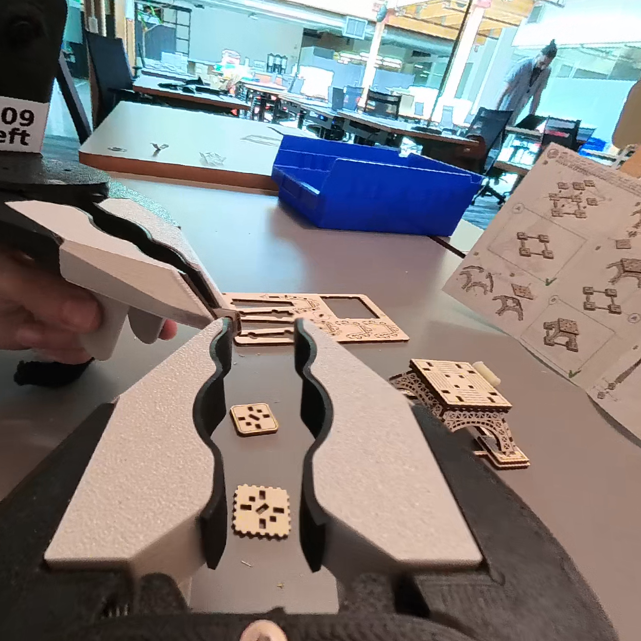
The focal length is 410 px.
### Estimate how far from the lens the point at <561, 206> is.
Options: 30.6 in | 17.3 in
17.3 in

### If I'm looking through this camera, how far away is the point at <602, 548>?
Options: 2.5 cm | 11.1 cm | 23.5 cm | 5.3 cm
23.5 cm

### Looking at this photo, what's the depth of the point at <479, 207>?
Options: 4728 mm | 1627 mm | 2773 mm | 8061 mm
4728 mm

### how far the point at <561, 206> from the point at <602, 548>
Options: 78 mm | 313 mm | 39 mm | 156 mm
313 mm

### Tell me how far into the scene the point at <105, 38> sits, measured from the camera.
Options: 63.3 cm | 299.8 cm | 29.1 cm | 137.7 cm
299.8 cm

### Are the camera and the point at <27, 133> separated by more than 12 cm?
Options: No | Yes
Yes

